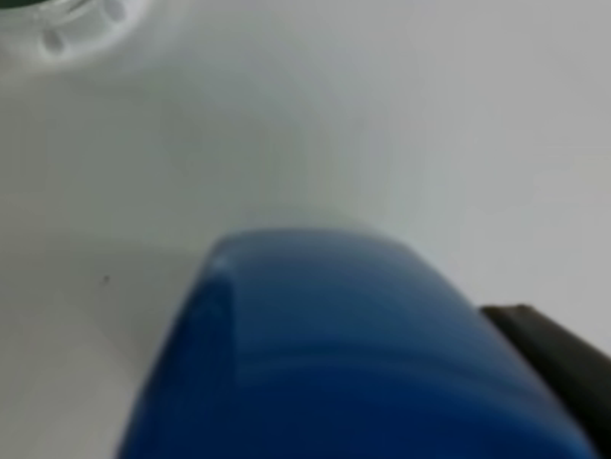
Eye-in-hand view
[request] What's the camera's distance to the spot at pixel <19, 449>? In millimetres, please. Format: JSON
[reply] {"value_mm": 200}
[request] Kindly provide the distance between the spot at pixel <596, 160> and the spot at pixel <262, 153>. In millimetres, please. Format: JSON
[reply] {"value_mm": 77}
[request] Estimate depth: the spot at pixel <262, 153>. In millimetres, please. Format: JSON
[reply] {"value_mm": 213}
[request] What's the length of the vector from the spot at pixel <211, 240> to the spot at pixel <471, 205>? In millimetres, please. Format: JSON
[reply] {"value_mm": 60}
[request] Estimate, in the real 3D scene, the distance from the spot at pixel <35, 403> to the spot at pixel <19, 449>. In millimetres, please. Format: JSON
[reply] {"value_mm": 10}
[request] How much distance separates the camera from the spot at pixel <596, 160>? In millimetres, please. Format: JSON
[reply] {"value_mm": 218}
